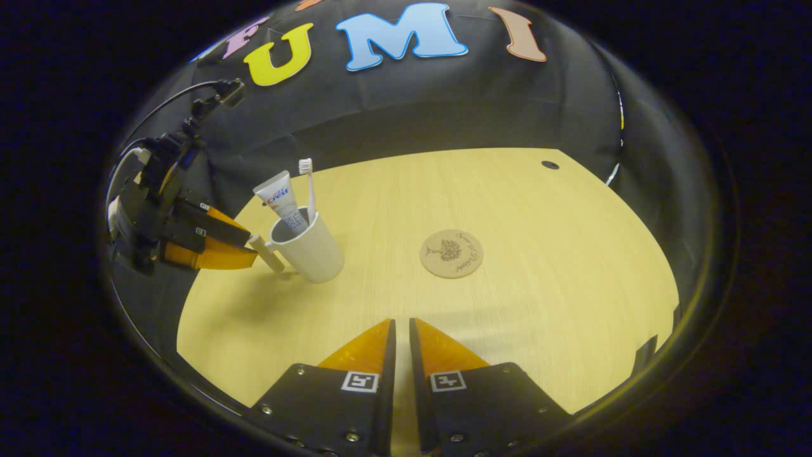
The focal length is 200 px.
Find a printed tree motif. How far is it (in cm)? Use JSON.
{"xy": [449, 251], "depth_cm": 28.9}
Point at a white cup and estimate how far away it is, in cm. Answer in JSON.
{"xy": [311, 251], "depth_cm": 23.3}
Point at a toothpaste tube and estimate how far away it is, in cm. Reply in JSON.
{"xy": [275, 191], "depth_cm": 18.6}
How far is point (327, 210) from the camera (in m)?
0.425
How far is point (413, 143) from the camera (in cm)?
56.1
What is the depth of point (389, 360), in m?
0.087
